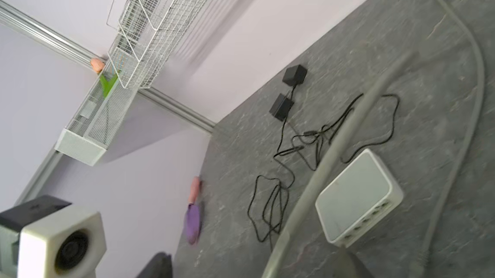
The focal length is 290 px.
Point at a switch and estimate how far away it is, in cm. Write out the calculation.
Pixel: (359, 197)
Edges: (322, 229), (388, 170)
Size in pixels = sqrt((388 - 322)^2 + (229 - 170)^2) = 89 px
Actual size ≈ 10.9 cm
Distance from the camera = focal length * actual size / size in pixels = 290 * 10.9 / 89 = 35.5 cm
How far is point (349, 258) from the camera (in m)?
0.082
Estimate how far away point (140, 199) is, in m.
0.841
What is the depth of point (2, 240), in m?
0.143
